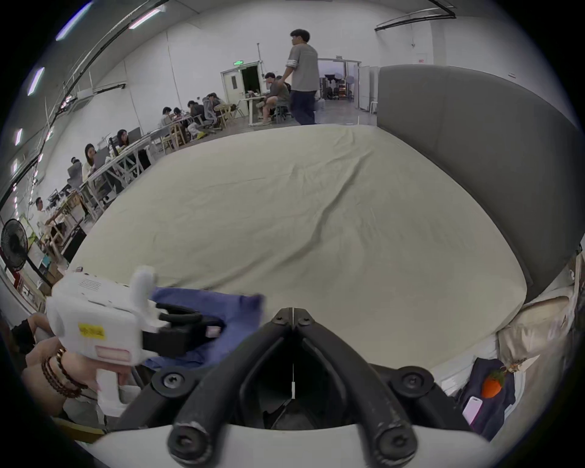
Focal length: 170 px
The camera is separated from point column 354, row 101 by 541 cm.
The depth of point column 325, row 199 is 46 cm.
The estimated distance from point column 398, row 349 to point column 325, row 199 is 38 cm.
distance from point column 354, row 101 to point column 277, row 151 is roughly 733 cm
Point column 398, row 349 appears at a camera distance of 19 cm.
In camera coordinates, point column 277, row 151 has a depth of 76 cm.
